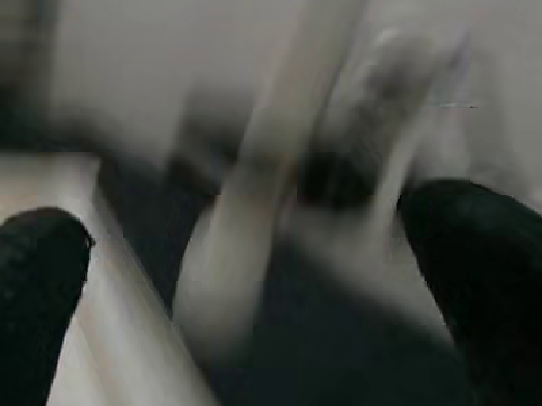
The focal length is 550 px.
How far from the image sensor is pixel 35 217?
0.287 ft

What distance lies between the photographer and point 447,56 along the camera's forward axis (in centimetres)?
64.9

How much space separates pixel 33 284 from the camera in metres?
0.075

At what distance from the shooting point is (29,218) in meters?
0.086

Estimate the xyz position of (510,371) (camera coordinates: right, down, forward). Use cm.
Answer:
(3.2, 2.3, 7.9)

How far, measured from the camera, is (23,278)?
7.3 cm

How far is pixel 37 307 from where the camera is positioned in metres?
0.074

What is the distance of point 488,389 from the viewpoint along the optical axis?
8.5cm

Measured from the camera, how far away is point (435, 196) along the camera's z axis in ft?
0.316

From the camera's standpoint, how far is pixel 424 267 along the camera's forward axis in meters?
0.100
